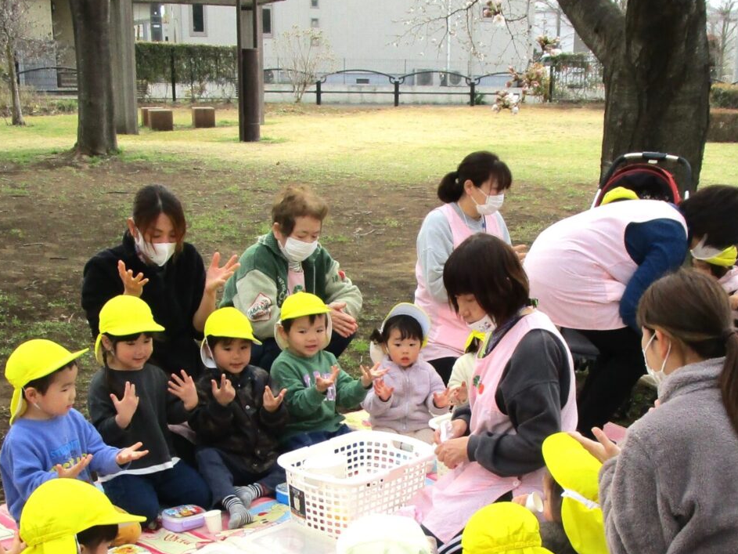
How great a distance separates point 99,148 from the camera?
15.7m

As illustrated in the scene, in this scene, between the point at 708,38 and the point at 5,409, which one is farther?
the point at 708,38

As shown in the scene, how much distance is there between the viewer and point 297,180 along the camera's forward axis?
46.7 ft

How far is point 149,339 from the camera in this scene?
13.1ft

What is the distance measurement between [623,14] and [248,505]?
4.95 m

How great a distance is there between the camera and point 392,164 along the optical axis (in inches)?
632

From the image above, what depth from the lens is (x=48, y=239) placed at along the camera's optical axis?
383 inches

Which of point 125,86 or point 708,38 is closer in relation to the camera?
point 708,38

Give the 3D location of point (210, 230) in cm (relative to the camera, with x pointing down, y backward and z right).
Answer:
(-46, -979, -160)

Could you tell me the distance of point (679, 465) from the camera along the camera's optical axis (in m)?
2.22

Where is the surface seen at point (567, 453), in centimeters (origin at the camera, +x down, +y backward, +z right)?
(54, -286, 61)

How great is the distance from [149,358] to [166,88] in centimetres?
2559

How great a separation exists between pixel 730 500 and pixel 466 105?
28849 millimetres

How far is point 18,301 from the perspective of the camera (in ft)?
24.6

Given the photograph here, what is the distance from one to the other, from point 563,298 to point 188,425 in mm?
1862

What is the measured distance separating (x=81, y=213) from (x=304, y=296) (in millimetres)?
7243

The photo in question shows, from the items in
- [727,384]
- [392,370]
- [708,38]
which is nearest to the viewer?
[727,384]

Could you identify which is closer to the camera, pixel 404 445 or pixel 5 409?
pixel 404 445

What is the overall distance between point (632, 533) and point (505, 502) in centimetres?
52

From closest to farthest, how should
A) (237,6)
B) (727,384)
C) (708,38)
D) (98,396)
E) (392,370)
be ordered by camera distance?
(727,384) < (98,396) < (392,370) < (708,38) < (237,6)

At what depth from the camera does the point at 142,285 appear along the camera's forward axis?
4476 mm

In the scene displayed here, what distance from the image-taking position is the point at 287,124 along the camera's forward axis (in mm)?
23624

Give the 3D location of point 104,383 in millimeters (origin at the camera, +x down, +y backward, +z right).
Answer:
(446, -3997, -1095)
